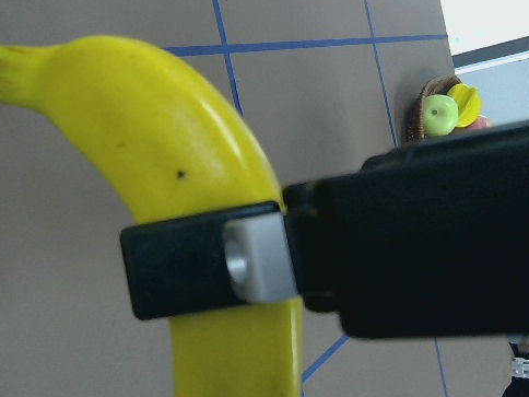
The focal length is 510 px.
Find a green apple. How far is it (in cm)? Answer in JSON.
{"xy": [441, 112], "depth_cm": 89.6}
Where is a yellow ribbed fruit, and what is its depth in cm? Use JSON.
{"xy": [150, 123], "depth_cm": 12.4}
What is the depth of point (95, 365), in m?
0.41
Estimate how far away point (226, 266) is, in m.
0.10
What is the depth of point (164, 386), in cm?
46.0
